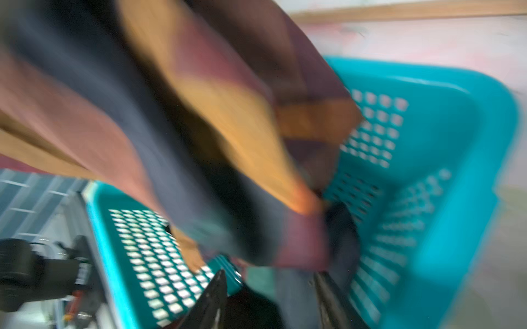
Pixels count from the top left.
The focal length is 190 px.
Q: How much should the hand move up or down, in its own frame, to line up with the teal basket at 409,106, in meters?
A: up: 0.068 m
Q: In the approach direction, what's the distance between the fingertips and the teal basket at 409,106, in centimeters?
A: approx. 7.3 cm
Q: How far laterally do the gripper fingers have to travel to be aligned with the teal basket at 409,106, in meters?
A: right: 0.099 m
